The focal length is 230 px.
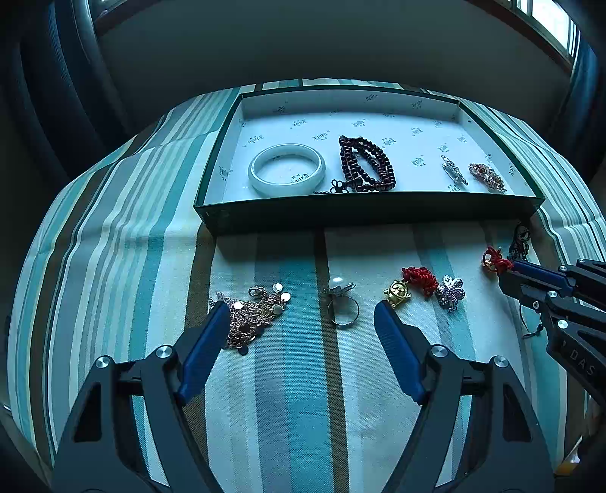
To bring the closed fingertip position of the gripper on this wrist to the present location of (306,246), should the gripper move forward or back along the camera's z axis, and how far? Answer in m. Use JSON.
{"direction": "forward", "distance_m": 0.034}

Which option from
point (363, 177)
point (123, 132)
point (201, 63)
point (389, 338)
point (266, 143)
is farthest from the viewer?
point (123, 132)

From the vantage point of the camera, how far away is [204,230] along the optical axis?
6.97 inches

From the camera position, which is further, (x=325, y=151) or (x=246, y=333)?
(x=325, y=151)

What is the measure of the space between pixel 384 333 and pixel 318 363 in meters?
0.045

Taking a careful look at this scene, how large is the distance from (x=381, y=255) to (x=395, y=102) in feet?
0.819

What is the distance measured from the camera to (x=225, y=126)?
209 millimetres

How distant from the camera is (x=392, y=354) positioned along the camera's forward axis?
0.088 m

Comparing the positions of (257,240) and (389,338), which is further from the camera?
(257,240)

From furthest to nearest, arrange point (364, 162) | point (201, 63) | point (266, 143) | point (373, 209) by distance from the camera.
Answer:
1. point (201, 63)
2. point (266, 143)
3. point (364, 162)
4. point (373, 209)

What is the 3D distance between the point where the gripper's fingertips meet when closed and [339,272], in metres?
0.037

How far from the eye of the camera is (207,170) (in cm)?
16.7

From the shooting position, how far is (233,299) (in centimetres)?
14.5

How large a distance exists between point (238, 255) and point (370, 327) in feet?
0.338

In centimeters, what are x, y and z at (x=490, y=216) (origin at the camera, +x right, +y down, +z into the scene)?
(17.6, -2.7, 16.3)

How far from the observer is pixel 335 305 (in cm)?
14.0

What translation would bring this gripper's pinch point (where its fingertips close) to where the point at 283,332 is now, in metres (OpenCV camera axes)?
(-0.011, 0.017, 0.003)

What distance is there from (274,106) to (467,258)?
0.943ft

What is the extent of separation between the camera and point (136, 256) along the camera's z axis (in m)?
0.168

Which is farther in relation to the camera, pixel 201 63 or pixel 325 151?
pixel 201 63

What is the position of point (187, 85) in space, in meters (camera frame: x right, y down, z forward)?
(-0.368, -0.509, 0.547)

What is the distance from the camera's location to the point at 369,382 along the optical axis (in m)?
0.113

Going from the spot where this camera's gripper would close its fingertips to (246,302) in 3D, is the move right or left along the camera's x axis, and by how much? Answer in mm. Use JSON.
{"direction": "left", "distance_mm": 35}

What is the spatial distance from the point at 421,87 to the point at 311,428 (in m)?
0.902

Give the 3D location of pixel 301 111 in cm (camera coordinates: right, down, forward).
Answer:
(-0.1, -17.9, 27.6)

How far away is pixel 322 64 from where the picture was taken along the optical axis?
542 mm

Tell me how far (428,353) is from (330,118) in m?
0.278
